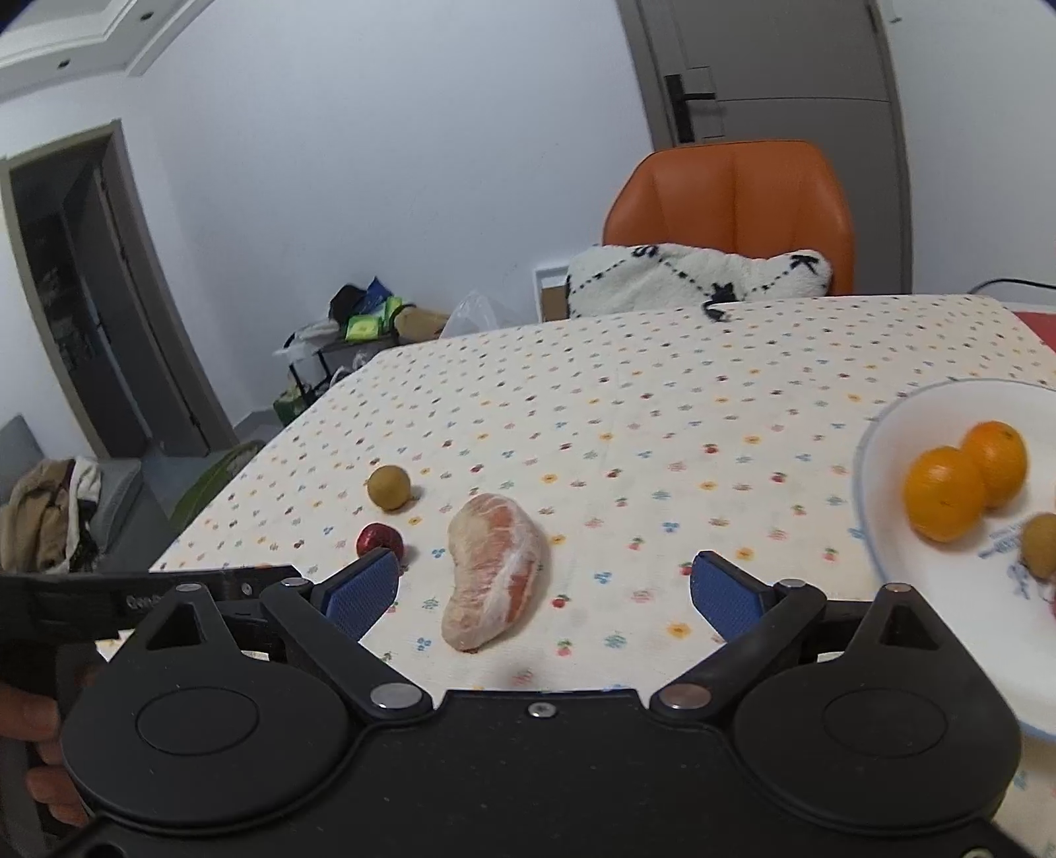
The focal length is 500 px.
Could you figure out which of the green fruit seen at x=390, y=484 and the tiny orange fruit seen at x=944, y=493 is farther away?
It would be the green fruit.
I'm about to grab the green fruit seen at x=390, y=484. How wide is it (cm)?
I'd say 2.7 cm.
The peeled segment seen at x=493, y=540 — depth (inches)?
About 8.4 in from the camera.
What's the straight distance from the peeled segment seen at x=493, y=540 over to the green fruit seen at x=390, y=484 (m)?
About 0.094 m, straight-line.
